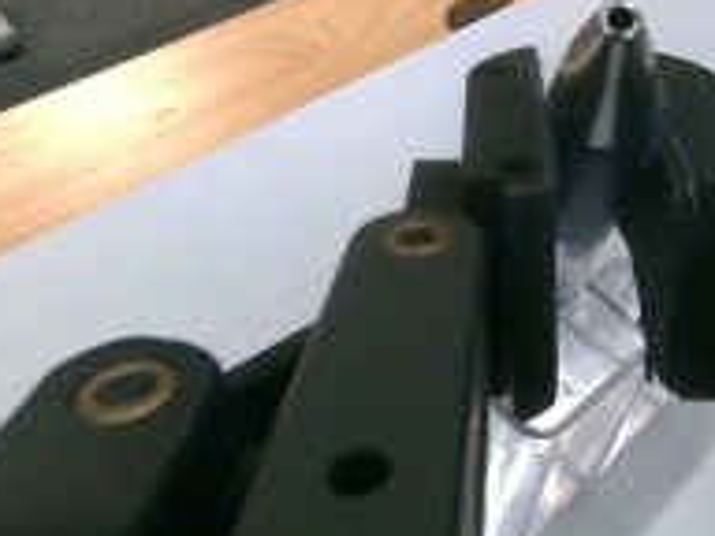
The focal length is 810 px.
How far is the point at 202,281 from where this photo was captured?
32.4cm

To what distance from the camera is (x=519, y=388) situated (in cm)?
8.7

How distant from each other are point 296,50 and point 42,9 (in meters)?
1.176

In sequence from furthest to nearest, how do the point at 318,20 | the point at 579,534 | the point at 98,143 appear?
the point at 318,20, the point at 98,143, the point at 579,534

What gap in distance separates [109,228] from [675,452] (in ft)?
0.758

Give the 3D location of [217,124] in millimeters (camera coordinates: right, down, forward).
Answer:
(-64, -69, 401)

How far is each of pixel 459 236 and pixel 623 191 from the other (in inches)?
1.12

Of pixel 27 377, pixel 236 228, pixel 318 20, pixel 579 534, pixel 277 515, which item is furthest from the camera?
pixel 318 20

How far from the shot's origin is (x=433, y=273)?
7.3 cm

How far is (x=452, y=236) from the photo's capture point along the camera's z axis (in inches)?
3.05

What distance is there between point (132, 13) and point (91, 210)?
46.64 inches

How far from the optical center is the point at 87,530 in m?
0.057

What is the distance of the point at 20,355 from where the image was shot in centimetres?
30.9

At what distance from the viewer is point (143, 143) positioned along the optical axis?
0.395m

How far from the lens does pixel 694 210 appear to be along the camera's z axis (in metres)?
0.078

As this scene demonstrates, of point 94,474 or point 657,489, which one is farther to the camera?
point 657,489

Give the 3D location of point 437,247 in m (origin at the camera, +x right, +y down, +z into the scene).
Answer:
(0.008, -0.002, 0.076)

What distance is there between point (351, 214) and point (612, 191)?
24.9 cm

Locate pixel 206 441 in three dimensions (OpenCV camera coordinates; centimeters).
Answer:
(-1.1, 1.3, 6.6)

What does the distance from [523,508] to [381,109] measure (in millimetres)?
194

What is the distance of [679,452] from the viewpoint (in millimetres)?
270

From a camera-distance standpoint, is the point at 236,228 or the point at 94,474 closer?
the point at 94,474
